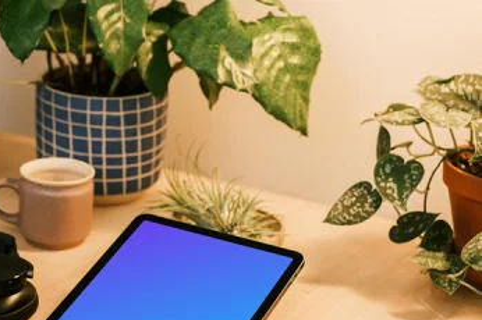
Operator: Distance of the blue and white checkered planter at pixel <105, 138> from the lens?
a) 1.66 meters b) 10.47 meters c) 5.66 meters d) 3.06 meters
Robot: a) 1.66 meters
Operator: teleop here, will the blue and white checkered planter at pixel <105, 138> fit between the pads at 0.1 meters open?
a) Yes b) No
Robot: b) No
Operator: how far the blue and white checkered planter at pixel <105, 138> from the ceramic mug at pixel <50, 202>
a) 0.07 meters b) 0.14 meters c) 0.03 meters
Robot: b) 0.14 meters
